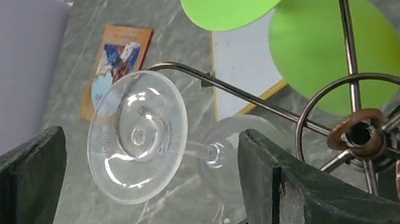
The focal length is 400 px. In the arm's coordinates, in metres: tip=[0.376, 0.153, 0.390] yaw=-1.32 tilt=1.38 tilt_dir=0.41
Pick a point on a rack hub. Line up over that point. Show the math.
Rack hub: pixel (362, 132)
Spot straight below the gripper: (394, 220)
Offset right in the image ≈ 0.058 m (as if seen from straight overhead; perspective puts the point's pixel left of the landing spot)
Offset up in the image ≈ 0.000 m
Image right, in the arm's axes = (cos(yaw), sin(yaw)) = (cos(-1.32), sin(-1.32)) = (0.248, -0.969)
Image up, in the arm's axes = (-sin(yaw), cos(yaw)) = (0.969, 0.248)
Move = offset right × image right + offset up × image up = 0.058 × (0.248, -0.969) + 0.000 × (0.969, 0.248) = (0.014, -0.056) m
Goal = tip + move = (0.376, 0.153) + (0.014, -0.056) = (0.390, 0.097) m
Distance to move = √(0.014² + (-0.056)²) = 0.058 m
Lined up already (within 0.02 m)? 0.058 ≥ 0.02, so no
